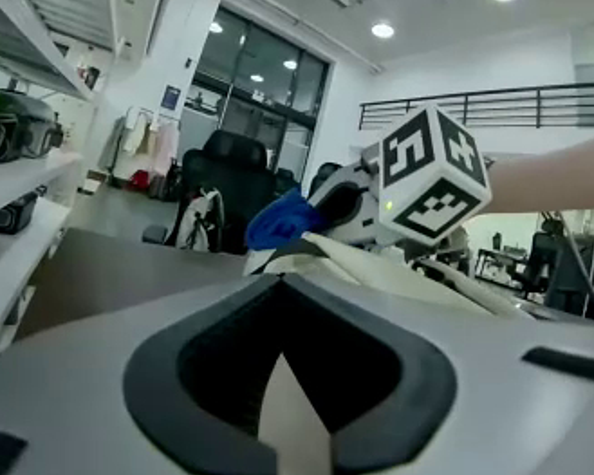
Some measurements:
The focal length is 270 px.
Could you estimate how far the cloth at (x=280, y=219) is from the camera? Around 27.1 cm.
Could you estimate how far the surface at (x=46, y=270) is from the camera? Around 30.2 cm.
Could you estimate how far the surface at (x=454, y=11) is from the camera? Around 418.6 cm.
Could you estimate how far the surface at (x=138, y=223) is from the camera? Around 328.4 cm.
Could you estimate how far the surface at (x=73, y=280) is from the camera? Around 31.7 cm.
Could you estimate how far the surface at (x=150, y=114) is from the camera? Around 417.5 cm.
